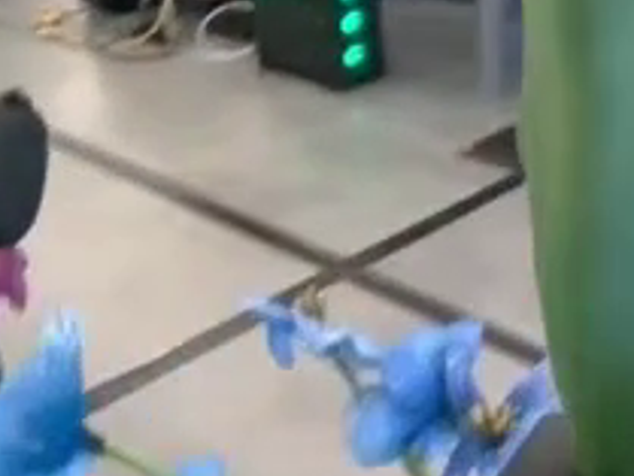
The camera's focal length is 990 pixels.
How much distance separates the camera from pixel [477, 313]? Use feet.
around 7 ft
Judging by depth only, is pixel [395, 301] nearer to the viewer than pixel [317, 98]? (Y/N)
Y
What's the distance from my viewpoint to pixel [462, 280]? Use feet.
around 8 ft
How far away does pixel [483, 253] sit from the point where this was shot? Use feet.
around 8 ft
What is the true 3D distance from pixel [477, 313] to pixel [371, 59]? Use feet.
around 5 ft
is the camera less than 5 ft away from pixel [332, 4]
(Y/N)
N
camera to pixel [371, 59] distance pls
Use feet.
around 12 ft
